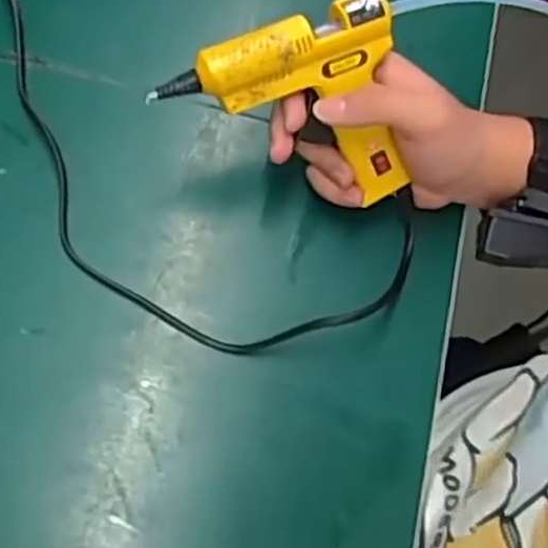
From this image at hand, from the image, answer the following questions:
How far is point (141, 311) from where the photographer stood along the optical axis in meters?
0.501

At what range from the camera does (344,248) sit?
0.516 m

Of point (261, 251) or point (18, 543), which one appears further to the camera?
point (261, 251)

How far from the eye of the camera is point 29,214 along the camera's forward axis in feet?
1.669

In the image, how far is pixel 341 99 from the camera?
450 millimetres

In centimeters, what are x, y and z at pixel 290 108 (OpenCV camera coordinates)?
(0.9, -9.9, 46.7)

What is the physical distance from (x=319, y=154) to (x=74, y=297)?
18.0 cm

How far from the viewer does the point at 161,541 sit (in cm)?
46.4

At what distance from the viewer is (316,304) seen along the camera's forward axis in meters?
0.498

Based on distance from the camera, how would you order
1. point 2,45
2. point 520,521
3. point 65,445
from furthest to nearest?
point 2,45
point 65,445
point 520,521

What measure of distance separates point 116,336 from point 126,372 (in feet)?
0.076

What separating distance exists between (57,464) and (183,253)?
0.149 meters

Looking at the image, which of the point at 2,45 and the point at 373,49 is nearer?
the point at 373,49

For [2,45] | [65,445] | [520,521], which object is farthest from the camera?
[2,45]

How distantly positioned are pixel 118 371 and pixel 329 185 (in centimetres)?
17.5

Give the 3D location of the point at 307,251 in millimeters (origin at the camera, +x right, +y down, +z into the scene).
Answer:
(20, -16, 516)

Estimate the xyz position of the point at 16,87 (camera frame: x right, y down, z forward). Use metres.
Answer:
(-0.183, -0.132, 0.539)

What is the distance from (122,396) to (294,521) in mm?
125

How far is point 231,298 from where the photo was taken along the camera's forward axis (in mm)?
503

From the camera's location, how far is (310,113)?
0.468m

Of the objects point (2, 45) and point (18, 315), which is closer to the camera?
point (18, 315)

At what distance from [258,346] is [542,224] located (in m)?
0.185

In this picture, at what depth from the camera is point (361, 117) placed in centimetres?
44.7
